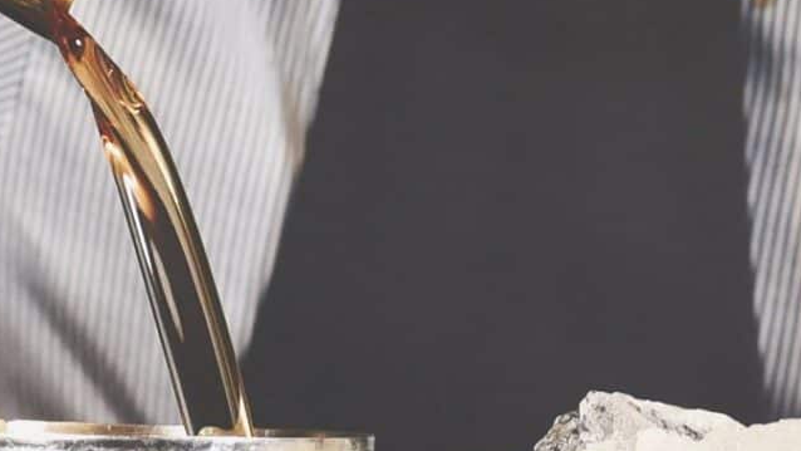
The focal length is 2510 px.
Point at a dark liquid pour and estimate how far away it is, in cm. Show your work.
Pixel: (162, 244)
Edges: (65, 15), (236, 432)
Apparent size = √((236 − 65)² + (432 − 15)²) = 451 px
Actual size ≈ 8.2 cm
Distance = focal length × actual size / apparent size = 2510 × 8.2 / 451 = 45.6 cm
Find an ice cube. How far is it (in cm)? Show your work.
Pixel: (618, 431)
Edges: (535, 446), (731, 418)
Apparent size = √((731 − 535)² + (446 − 418)²) = 198 px
Actual size ≈ 3.3 cm
Distance = focal length × actual size / apparent size = 2510 × 3.3 / 198 = 41.8 cm
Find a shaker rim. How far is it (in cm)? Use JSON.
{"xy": [73, 432], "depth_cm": 42.5}
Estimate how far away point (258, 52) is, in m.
0.69
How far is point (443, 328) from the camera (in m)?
0.67
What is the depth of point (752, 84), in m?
0.66
